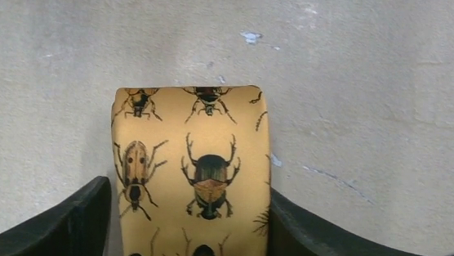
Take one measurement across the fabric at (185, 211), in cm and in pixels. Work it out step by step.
Actual span ~ 4.4 cm
Endpoints: (120, 212), (268, 211)
Apparent span = sqrt((268 - 120)**2 + (212 - 211)**2) = 148 px
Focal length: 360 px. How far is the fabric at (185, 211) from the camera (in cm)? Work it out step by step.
Depth = focal length * actual span / apparent span = 360 * 4.4 / 148 = 10.7 cm
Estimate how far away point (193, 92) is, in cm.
11.6
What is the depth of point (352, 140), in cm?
15.7
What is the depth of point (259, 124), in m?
0.110
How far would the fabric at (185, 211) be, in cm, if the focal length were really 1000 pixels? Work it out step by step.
Depth = focal length * actual span / apparent span = 1000 * 4.4 / 148 = 29.7 cm
